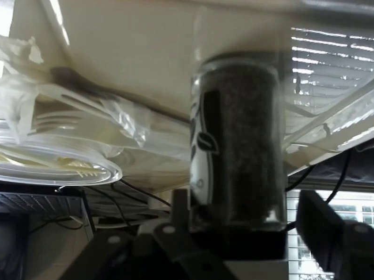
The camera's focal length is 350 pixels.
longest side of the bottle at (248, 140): 7.7 centimetres
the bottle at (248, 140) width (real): 4.0 centimetres
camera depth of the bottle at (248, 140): 14.3 centimetres
